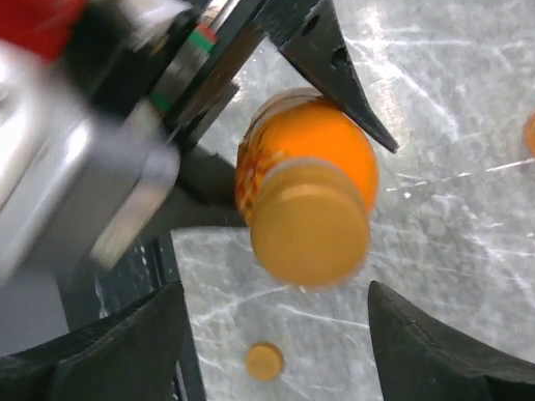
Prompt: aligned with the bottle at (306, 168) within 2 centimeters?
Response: Nope.

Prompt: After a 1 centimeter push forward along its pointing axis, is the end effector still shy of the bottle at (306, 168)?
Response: Yep.

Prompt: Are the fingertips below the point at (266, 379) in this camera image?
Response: Nope.

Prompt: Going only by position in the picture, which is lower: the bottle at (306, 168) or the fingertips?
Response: The fingertips are lower in the picture.

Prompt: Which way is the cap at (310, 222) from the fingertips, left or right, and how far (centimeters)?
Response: About 1.2 centimeters to the right, I think.

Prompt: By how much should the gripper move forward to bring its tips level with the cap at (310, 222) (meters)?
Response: 0.006 meters more.

